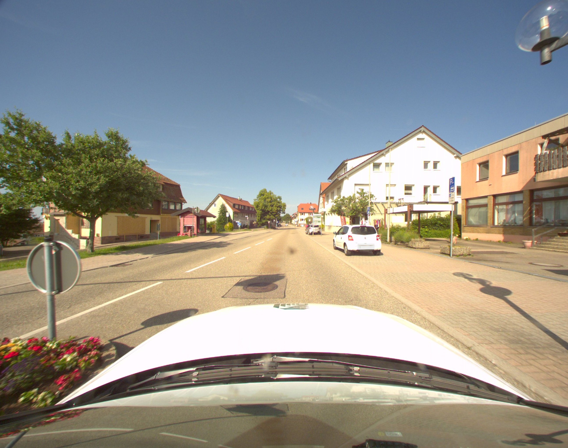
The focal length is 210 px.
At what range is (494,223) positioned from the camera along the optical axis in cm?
1640

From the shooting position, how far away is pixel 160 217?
3825cm

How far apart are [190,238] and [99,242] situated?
16488mm

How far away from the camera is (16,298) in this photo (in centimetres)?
472

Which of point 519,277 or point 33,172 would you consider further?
point 33,172

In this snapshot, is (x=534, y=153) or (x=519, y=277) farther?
(x=534, y=153)

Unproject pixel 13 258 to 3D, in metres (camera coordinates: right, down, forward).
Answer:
(-32.92, 4.19, 25.49)

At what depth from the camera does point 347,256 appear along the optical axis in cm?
995

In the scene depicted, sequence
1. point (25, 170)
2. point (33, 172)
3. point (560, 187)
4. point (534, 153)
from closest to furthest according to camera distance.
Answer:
point (25, 170)
point (33, 172)
point (560, 187)
point (534, 153)

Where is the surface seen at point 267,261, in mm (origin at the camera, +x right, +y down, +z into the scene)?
(-889, 1626, 8983)

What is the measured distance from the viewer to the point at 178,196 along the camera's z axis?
42.5 m

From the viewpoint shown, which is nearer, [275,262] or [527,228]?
[275,262]

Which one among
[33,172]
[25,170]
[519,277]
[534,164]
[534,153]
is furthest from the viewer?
[534,153]

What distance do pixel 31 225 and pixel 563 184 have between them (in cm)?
7389

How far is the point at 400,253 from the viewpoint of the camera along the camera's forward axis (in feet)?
35.1

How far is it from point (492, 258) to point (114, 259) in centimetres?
1681

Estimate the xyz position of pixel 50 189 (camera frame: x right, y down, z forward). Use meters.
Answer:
(-9.42, -1.29, 8.43)

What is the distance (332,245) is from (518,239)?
41.8 ft

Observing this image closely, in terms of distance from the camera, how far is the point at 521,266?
7.17 metres

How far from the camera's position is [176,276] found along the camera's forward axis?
658 cm

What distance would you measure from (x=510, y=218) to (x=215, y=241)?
79.9ft

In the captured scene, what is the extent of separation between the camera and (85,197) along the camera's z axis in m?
9.37

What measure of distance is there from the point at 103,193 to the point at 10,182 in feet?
12.2
